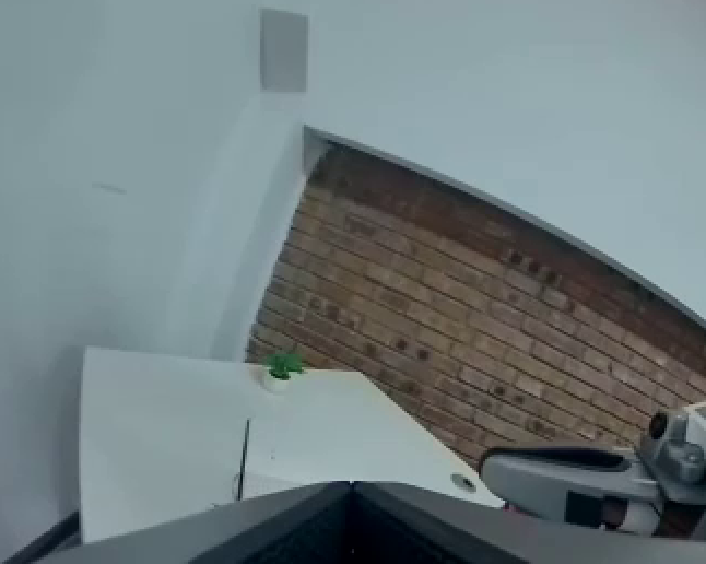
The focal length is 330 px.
What's the camera depth reading for the surface at 335,401 in centimeters? No need to be exact.
Answer: 81cm
Camera distance of the surface at 75,475 in centimeters? No need to be exact.
Answer: 67cm
What's the spatial distance between the surface at 254,64 and the surface at 138,243 in centimeters? No need to be exact.
Answer: 58cm
does the surface at 565,154 exceed 36cm in distance from the camera
Answer: yes
quick q: the surface at 254,64 farther from cam than the surface at 138,243?
Answer: yes
I want to know how far the surface at 289,396 is from the camera. (Unit: centimeters) No need to be exact.
Answer: 74cm
Camera-to-surface at 186,158 range in centimeters? No need to be exact.
Answer: 77cm
Calculate the distance from the surface at 186,158 to the surface at 289,396. (Unit: centimeters) No need to be exact.
Answer: 64cm
